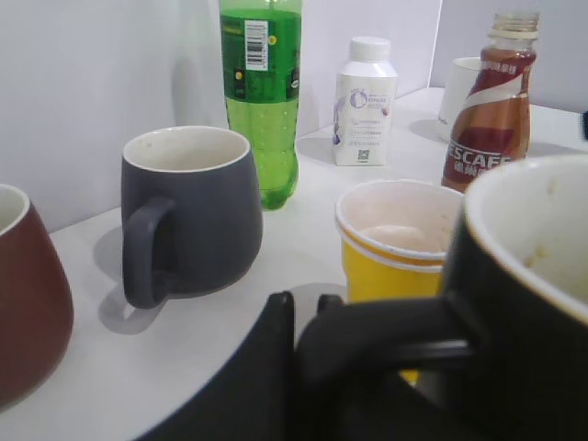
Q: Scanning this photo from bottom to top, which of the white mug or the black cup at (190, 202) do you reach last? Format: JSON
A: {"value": "the white mug"}
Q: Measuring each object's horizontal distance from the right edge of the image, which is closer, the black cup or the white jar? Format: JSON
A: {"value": "the white jar"}
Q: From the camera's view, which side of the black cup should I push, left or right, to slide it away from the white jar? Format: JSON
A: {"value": "right"}
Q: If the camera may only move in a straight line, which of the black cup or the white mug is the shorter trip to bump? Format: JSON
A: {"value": "the black cup"}
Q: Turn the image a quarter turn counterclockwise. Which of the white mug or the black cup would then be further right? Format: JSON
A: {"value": "the black cup"}
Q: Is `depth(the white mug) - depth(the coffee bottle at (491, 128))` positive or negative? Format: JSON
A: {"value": "positive"}
